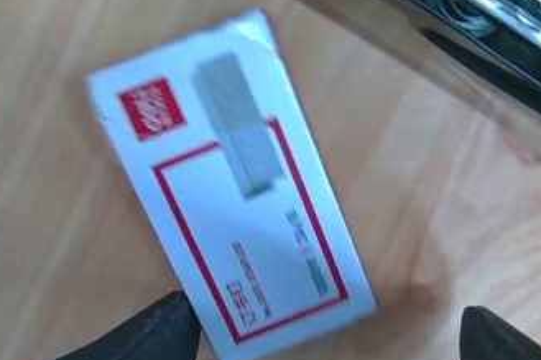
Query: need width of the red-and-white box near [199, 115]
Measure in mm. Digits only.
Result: 36
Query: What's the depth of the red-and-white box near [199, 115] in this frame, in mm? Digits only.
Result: 125
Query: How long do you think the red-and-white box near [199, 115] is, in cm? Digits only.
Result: 7.1
